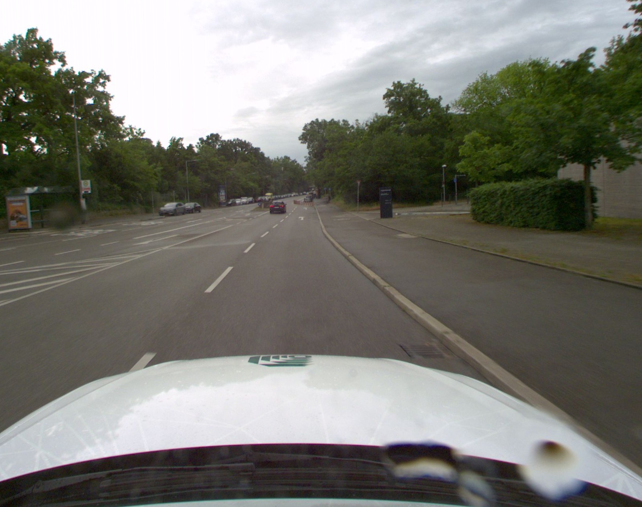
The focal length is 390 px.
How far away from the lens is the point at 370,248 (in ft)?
41.9

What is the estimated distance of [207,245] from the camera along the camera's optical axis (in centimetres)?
1476

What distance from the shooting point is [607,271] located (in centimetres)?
735

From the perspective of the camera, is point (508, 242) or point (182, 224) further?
point (182, 224)

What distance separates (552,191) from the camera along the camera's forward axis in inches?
559

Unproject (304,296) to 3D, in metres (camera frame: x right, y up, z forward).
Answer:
(-0.33, -0.71, 6.76)

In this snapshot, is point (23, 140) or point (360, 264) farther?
point (23, 140)

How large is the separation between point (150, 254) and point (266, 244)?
4.51 metres

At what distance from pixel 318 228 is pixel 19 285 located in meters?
17.7

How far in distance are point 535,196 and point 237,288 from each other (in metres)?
12.7

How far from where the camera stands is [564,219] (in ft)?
46.4

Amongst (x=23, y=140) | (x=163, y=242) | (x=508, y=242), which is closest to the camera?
(x=508, y=242)

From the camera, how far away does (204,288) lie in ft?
23.9

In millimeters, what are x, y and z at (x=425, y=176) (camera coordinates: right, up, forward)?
(11403, 8642, 44592)

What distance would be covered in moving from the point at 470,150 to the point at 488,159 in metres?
1.37

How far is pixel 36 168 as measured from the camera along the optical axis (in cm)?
3274

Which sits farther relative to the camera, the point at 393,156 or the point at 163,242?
the point at 393,156

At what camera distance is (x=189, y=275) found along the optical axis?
8.68 metres

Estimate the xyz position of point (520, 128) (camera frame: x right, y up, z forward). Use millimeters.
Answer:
(6524, 4172, 13422)

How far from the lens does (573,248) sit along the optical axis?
1017 centimetres

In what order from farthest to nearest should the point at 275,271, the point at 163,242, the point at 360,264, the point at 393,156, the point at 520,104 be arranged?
1. the point at 393,156
2. the point at 163,242
3. the point at 520,104
4. the point at 360,264
5. the point at 275,271

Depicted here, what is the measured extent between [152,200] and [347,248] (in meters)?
45.4

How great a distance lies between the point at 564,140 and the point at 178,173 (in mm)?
60728
